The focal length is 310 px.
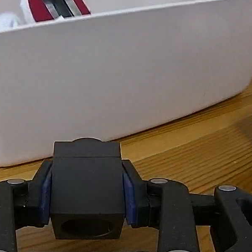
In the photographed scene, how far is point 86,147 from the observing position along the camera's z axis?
13.9 centimetres

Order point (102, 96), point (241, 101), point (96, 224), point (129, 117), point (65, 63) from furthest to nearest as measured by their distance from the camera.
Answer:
point (241, 101) > point (129, 117) > point (102, 96) > point (65, 63) > point (96, 224)

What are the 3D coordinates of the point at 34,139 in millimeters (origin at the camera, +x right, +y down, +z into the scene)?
(-61, 9, 203)

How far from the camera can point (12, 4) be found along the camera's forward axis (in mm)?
312

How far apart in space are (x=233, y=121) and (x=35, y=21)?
19.6 centimetres

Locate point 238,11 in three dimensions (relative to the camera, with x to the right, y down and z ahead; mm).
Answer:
(81, -78, 200)

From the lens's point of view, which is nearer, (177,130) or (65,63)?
(65,63)

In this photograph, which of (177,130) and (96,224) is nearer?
(96,224)

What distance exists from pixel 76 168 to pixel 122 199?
0.024 m

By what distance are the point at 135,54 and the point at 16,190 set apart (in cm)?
11.1

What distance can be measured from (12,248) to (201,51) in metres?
0.184

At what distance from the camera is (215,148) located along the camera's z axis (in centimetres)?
25.7

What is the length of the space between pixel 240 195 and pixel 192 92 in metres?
0.153

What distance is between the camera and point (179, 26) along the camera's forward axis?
181mm

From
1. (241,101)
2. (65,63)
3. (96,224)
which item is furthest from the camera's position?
(241,101)

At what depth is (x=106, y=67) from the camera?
18.0cm

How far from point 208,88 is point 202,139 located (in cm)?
4.4

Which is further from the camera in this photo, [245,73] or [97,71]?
[245,73]

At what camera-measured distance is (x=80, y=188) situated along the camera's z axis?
12.4 cm

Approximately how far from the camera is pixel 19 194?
0.348 ft

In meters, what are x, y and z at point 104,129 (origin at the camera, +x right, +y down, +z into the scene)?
(-0.015, 0.002, 0.224)

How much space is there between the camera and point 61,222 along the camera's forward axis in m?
0.120

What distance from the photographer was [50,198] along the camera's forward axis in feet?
0.391
